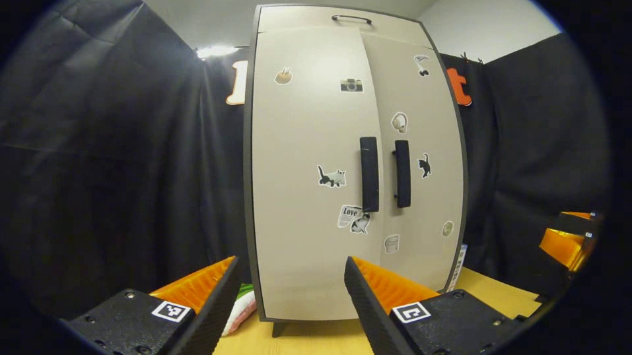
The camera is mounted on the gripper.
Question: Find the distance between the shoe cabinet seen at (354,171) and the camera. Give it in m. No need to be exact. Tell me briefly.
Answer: Somewhere near 0.34 meters.

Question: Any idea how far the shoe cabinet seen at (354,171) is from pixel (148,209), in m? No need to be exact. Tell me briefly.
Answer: It comes to 0.68 meters.

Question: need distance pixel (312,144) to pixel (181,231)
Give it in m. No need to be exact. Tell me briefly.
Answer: 0.76 meters

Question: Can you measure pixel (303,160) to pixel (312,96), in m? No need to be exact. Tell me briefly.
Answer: approx 0.13 meters

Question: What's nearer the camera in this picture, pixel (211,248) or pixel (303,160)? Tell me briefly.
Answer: pixel (303,160)

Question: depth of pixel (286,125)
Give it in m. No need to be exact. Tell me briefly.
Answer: 0.35 meters from the camera.

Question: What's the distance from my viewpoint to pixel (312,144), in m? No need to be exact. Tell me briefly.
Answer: It's roughly 0.35 meters from the lens.

